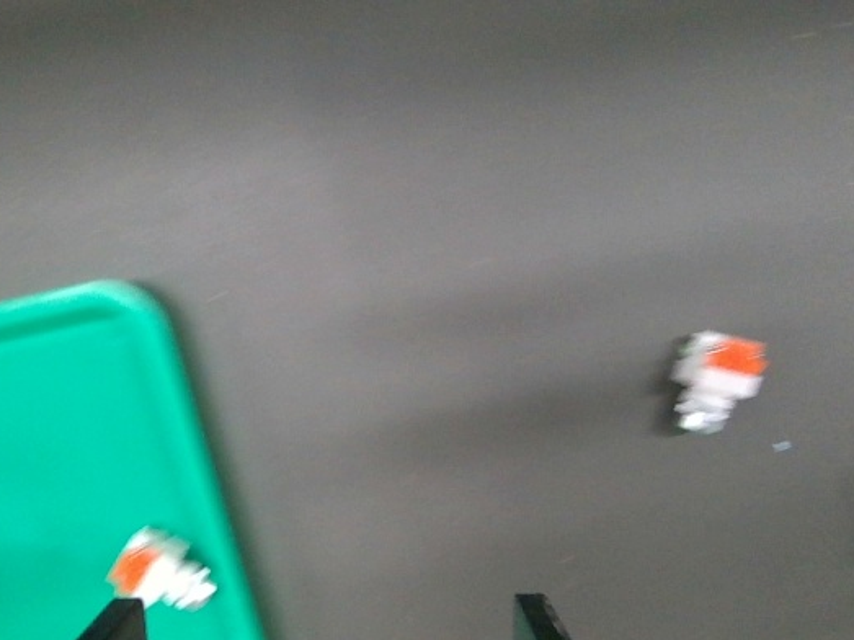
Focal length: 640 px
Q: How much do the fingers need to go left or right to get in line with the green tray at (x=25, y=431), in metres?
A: Left: 0.222 metres
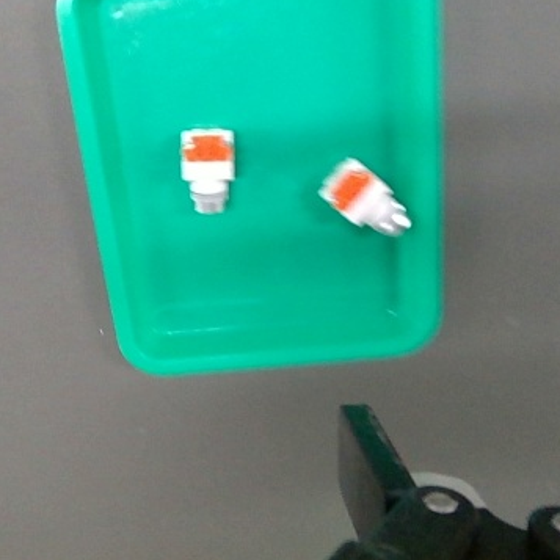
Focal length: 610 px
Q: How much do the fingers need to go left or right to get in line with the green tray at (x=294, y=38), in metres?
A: Right: 0.078 metres
